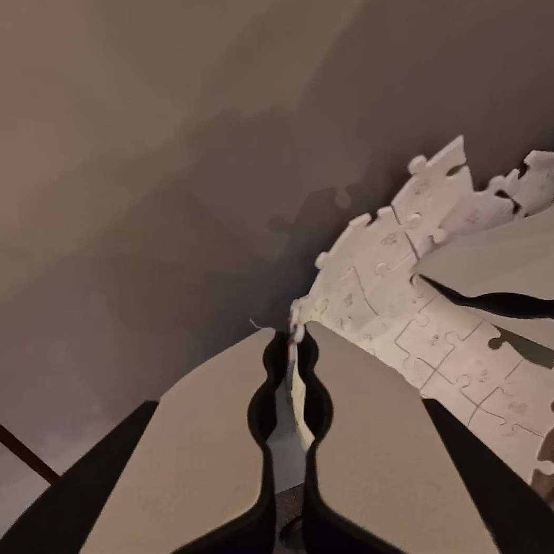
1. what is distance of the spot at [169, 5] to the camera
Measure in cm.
Roughly 12.1 cm.
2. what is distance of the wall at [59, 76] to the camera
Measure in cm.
Roughly 12.0 cm.
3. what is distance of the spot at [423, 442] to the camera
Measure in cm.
Roughly 7.7 cm.
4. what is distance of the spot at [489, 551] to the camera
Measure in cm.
Roughly 5.5 cm.
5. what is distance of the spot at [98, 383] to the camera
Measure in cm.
Roughly 16.1 cm.
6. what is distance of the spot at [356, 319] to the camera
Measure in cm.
Roughly 16.8 cm.
